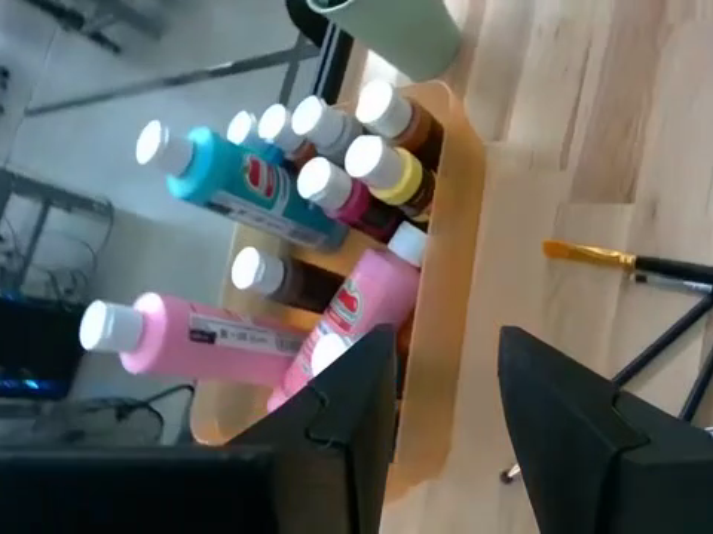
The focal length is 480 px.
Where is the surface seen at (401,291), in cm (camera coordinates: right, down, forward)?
(3.0, 1.6, 30.8)

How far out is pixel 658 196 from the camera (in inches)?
10.09

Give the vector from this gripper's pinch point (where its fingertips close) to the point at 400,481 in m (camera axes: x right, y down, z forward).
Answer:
(0.003, 0.093, 0.142)

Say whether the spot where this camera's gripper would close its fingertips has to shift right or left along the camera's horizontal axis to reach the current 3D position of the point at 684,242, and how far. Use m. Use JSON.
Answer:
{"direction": "right", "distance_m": 0.156}

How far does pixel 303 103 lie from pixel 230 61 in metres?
2.31

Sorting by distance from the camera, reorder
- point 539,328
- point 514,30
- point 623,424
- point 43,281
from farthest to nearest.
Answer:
point 43,281, point 514,30, point 539,328, point 623,424

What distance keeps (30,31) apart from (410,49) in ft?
16.05

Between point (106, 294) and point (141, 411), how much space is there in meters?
1.09

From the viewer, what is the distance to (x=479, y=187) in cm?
32.7

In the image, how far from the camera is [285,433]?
6.1 cm

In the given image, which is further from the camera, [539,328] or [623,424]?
[539,328]

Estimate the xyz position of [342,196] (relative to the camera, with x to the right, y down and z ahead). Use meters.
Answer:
(-0.008, -0.043, 0.298)

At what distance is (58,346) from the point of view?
243.5 cm

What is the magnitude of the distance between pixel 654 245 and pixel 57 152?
4.09 metres

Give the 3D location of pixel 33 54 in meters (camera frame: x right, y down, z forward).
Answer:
(-2.622, -1.741, 4.171)

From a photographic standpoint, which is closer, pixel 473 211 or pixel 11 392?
pixel 473 211

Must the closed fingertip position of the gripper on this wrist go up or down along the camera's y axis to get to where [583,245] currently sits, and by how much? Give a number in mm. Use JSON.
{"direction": "up", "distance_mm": 33}

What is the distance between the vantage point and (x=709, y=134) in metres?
0.25

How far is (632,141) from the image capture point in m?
0.27

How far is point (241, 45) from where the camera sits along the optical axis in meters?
2.36

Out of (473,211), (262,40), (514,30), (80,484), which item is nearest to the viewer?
(80,484)

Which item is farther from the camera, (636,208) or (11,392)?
(11,392)

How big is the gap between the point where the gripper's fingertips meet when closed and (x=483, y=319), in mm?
208

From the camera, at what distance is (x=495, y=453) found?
0.28 meters

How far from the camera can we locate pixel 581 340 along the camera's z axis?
0.26 m

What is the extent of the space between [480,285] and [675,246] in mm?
116

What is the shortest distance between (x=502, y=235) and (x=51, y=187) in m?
2.89
